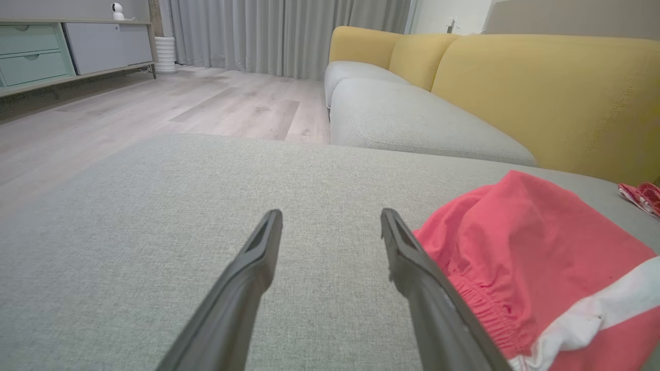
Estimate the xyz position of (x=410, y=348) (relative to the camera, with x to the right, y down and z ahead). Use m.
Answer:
(0.058, 0.109, 0.179)

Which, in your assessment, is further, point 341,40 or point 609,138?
point 341,40

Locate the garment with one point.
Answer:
(515, 257)

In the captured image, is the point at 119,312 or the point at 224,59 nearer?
the point at 119,312

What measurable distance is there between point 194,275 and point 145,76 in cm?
323.1

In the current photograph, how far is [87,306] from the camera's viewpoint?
17.4cm

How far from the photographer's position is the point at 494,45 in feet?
3.456

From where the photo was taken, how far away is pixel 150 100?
1844mm

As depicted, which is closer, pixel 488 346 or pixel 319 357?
pixel 488 346

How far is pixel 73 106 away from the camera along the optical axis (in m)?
1.548

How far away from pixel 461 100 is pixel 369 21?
2.677m

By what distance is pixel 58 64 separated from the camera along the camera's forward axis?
57.76 inches

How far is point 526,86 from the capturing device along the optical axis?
0.833 meters

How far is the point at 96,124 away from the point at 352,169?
170.6 cm

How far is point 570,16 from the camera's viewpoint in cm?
101.1

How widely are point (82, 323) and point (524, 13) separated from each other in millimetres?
1954

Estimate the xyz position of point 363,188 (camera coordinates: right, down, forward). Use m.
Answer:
(0.044, -0.011, 0.335)

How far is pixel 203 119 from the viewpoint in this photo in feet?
5.354
